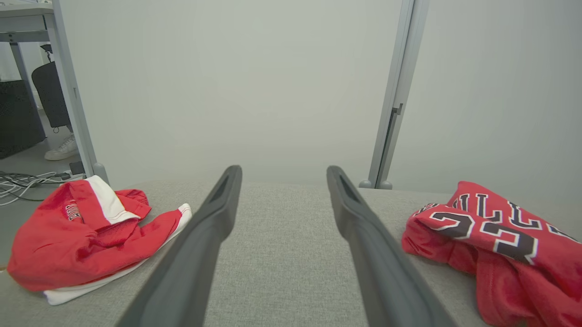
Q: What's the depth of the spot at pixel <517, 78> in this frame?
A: 0.600 m
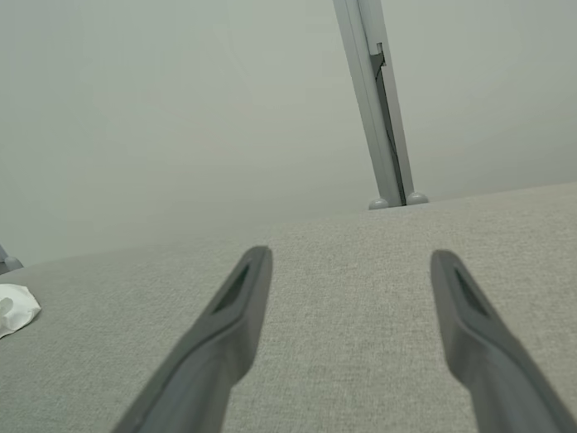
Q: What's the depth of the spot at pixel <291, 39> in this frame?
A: 0.647 m
